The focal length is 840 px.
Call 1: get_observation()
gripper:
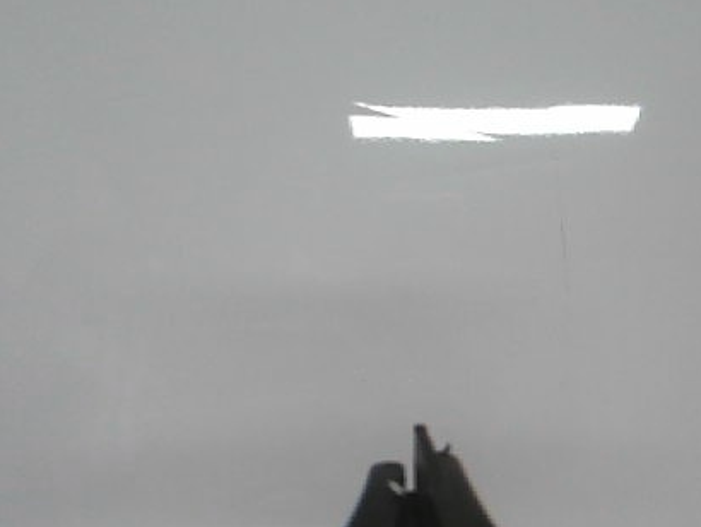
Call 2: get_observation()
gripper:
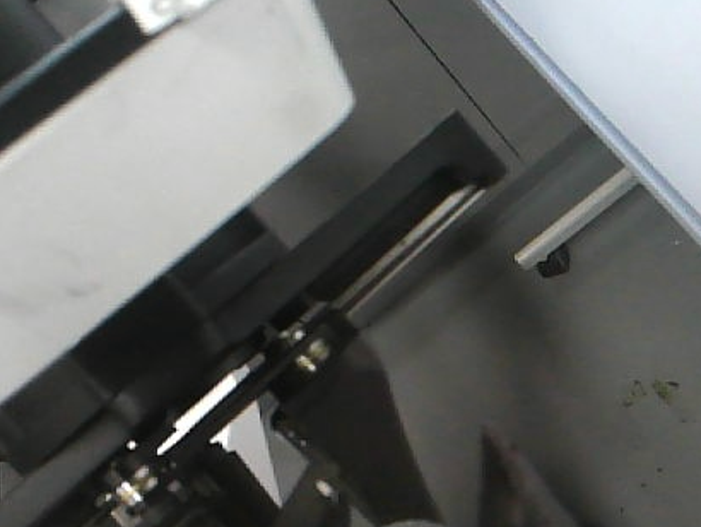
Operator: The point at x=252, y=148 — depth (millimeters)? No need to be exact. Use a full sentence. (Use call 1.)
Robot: As far as I can tell, the point at x=252, y=148 is 347 mm from the camera.
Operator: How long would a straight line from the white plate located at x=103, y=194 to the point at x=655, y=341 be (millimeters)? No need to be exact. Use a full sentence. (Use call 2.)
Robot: The white plate located at x=103, y=194 and the point at x=655, y=341 are 1119 mm apart.
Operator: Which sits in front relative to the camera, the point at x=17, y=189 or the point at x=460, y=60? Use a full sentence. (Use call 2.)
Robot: Comparing the point at x=17, y=189 and the point at x=460, y=60, the smaller distance from the camera belongs to the point at x=17, y=189.
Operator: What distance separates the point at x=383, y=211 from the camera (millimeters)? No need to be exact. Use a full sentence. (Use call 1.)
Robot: The distance from the camera to the point at x=383, y=211 is 344 mm.
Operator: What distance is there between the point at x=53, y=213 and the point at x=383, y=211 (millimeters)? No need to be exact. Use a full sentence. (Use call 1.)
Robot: In the real scene, the point at x=53, y=213 and the point at x=383, y=211 are separated by 135 mm, point to point.
